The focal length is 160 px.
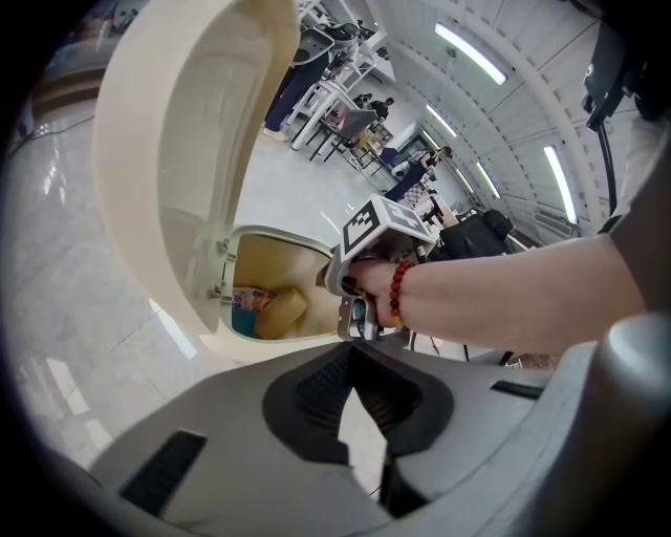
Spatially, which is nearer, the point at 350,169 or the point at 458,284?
the point at 458,284

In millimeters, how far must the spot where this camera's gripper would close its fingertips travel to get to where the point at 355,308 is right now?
49

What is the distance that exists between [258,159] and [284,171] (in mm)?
212

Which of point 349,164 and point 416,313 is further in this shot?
point 349,164

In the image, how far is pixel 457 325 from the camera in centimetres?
9.6

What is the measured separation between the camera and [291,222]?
2.789 ft

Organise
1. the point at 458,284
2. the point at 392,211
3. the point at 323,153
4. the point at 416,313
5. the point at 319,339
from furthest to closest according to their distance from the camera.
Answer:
the point at 323,153 > the point at 319,339 > the point at 392,211 > the point at 416,313 > the point at 458,284

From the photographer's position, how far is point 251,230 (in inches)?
8.68

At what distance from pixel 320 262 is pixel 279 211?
2.080ft

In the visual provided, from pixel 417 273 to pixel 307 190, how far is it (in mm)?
1210

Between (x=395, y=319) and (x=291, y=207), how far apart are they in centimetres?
95.4

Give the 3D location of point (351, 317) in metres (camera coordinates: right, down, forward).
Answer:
(0.008, 0.055, 0.157)

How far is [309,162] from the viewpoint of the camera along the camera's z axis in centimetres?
144.1

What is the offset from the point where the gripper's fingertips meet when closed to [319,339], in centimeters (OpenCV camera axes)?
(-4.2, 5.0, 9.2)

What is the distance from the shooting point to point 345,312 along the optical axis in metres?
0.165

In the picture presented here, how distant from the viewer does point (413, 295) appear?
12.2 centimetres

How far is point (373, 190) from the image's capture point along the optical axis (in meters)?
2.514

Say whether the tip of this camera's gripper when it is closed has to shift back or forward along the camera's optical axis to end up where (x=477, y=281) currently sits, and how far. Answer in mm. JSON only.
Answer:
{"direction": "back", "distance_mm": 22}

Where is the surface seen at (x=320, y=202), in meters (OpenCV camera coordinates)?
(-0.184, -0.469, 1.160)

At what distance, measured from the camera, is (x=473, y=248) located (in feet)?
3.606

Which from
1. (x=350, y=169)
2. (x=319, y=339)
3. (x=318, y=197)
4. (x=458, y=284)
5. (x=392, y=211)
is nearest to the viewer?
(x=458, y=284)

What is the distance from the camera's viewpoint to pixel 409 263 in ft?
0.457

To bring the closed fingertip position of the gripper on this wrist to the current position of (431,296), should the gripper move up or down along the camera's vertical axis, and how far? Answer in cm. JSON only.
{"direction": "up", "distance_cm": 2.8}

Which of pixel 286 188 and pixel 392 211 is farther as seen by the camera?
pixel 286 188

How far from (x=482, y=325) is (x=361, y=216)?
5.57 inches

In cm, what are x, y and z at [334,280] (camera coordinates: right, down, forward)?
(-0.9, 1.7, 15.7)

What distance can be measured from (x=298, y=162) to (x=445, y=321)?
1.614 m
